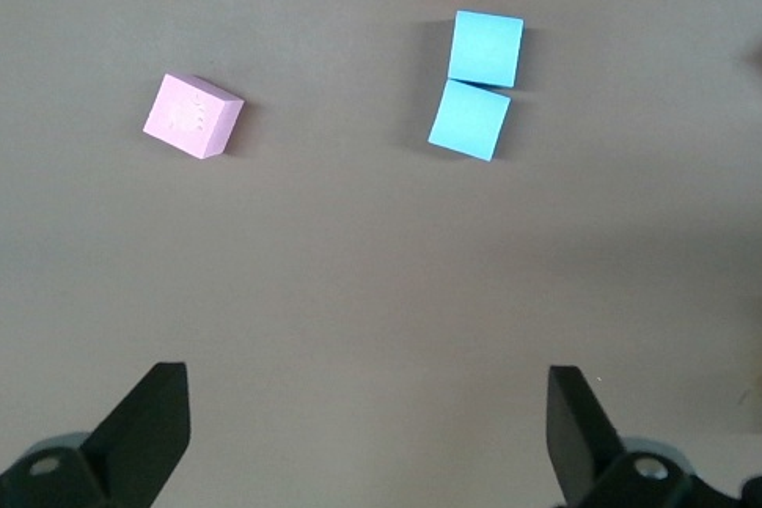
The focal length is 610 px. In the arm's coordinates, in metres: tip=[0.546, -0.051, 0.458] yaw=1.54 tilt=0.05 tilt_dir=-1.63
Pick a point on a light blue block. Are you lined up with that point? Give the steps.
Light blue block: at (472, 112)
Going straight down, the gripper lands at: (420, 191)
Offset right in the image: about 0.050 m
Offset up in the image: about 0.079 m
Image right, in the arm's axes = (cos(yaw), sin(yaw)) = (cos(1.54), sin(1.54)) = (0.031, 1.000)
Image up, in the arm's axes = (-sin(yaw), cos(yaw)) = (-1.000, 0.031)
Move = offset right * image right + offset up * image up = 0.050 * (0.031, 1.000) + 0.079 * (-1.000, 0.031) = (-0.077, 0.052) m
Target = tip + move = (0.546, -0.051) + (-0.077, 0.052) = (0.469, 0.001) m
Distance to move = sqrt((-0.077)^2 + 0.052^2) = 0.093 m
Lined up (within 0.02 m)? 0.093 >= 0.02, so no
